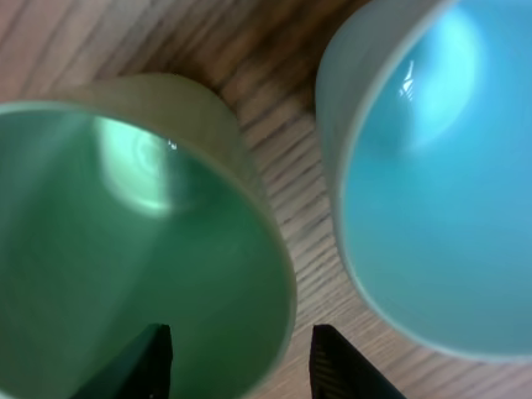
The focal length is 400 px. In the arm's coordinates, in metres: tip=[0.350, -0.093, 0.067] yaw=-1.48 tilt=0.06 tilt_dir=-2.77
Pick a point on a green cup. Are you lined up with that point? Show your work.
Green cup: pixel (77, 227)
Going straight down, the gripper lands at: (231, 269)
Offset right in the picture: about -0.052 m
Offset up in the picture: about 0.006 m
Picture right, in the arm's axes = (cos(yaw), sin(yaw)) = (cos(-1.48), sin(-1.48)) = (0.091, -0.996)
Picture up, in the arm's axes = (-sin(yaw), cos(yaw)) = (0.996, 0.091)
Move = offset right * picture right + offset up * picture up = -0.052 * (0.091, -0.996) + 0.006 * (0.996, 0.091) = (0.001, 0.052) m
Target = tip + move = (0.350, -0.093) + (0.001, 0.052) = (0.351, -0.041) m
Distance to move = sqrt(0.001^2 + 0.052^2) = 0.052 m
Lined up (within 0.02 m)? 0.052 >= 0.02, so no
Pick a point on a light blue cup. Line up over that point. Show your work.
Light blue cup: pixel (474, 95)
Going straight down, the gripper lands at: (231, 269)
Offset right in the picture: about 0.082 m
Offset up in the picture: about 0.045 m
Picture right, in the arm's axes = (cos(yaw), sin(yaw)) = (cos(-1.48), sin(-1.48)) = (0.091, -0.996)
Picture up, in the arm's axes = (-sin(yaw), cos(yaw)) = (0.996, 0.091)
Move = offset right * picture right + offset up * picture up = 0.082 * (0.091, -0.996) + 0.045 * (0.996, 0.091) = (0.052, -0.078) m
Target = tip + move = (0.350, -0.093) + (0.052, -0.078) = (0.402, -0.171) m
Distance to move = sqrt(0.052^2 + (-0.078)^2) = 0.094 m
Lined up to begin with (within 0.02 m)? 0.094 >= 0.02, so no
